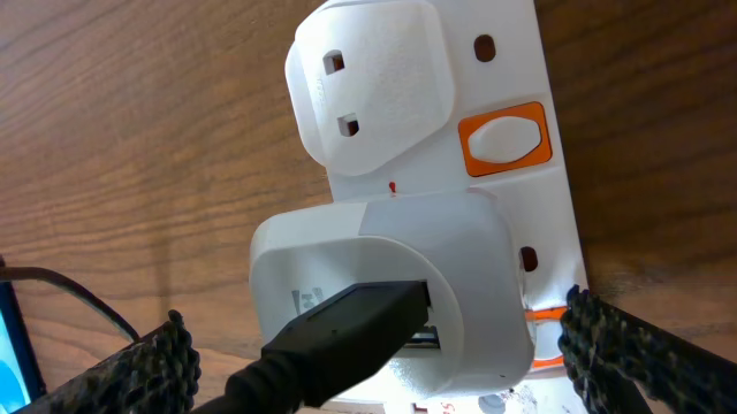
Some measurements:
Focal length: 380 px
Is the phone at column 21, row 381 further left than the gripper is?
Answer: yes
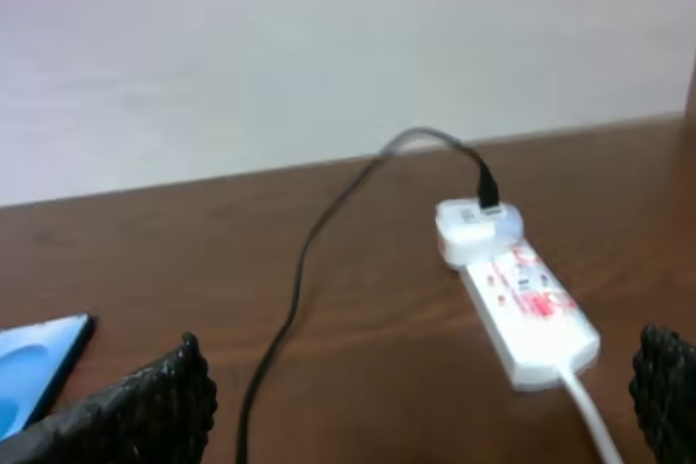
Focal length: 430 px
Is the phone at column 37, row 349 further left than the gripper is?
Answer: yes
